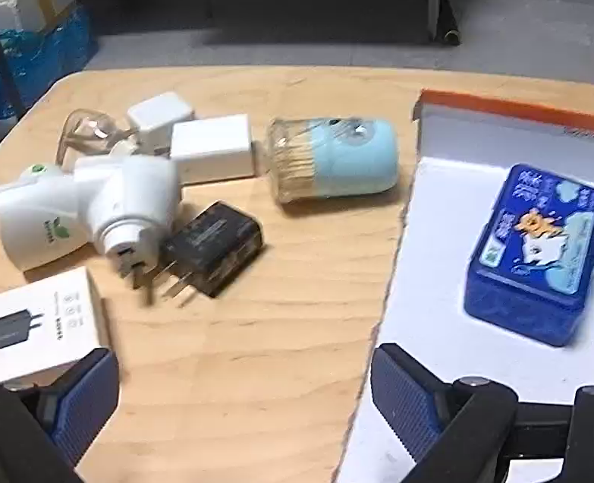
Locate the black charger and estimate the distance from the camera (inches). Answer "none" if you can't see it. (213, 247), 11.3 in
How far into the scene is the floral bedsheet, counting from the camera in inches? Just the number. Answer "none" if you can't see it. none
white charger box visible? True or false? true
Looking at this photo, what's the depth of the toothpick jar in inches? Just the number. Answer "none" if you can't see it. 12.1
